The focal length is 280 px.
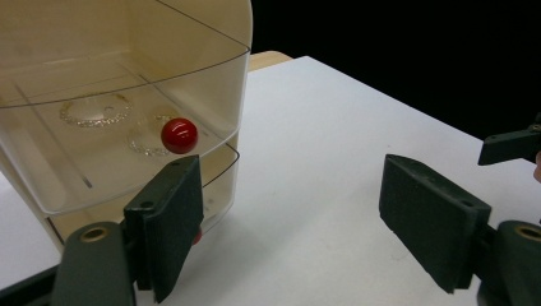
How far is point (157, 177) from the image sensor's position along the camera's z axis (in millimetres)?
80

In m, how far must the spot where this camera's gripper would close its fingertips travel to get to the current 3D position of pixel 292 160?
0.235

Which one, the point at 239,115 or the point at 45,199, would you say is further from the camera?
the point at 239,115

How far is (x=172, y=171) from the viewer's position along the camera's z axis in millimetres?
84

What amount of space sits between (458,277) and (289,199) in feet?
0.757

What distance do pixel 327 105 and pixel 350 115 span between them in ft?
0.137

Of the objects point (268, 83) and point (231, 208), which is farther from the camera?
point (268, 83)

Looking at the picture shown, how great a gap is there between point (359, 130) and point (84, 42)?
35.3cm

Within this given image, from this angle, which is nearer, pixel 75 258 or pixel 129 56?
pixel 75 258

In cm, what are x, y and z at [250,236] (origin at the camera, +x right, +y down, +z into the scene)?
(-1.8, 7.6, 25.4)

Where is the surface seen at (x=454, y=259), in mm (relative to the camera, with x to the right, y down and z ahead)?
(46, 26, 68)

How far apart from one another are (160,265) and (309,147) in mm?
318

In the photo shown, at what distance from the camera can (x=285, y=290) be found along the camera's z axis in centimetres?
22.2

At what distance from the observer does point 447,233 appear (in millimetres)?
70

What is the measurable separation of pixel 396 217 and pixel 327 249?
181 millimetres

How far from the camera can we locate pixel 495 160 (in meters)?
0.226

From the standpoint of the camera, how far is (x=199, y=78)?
0.678 ft

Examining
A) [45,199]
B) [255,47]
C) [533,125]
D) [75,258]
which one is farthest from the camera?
[255,47]

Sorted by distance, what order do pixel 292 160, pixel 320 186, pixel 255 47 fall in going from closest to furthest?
pixel 320 186
pixel 292 160
pixel 255 47

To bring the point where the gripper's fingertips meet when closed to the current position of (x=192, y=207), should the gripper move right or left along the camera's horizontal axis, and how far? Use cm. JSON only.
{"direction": "left", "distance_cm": 3.4}

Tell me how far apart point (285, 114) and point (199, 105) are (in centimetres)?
22.8

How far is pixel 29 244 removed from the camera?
21.7 cm

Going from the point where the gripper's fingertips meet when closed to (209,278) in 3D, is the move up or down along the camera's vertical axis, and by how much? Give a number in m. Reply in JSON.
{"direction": "down", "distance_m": 0.092}

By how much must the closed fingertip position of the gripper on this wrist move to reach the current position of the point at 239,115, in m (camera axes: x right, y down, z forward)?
(-0.031, -0.034, 0.080)

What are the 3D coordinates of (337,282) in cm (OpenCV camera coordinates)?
(5.7, 10.9, 23.4)

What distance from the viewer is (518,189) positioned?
366 millimetres

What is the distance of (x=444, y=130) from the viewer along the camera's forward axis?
18.03 inches
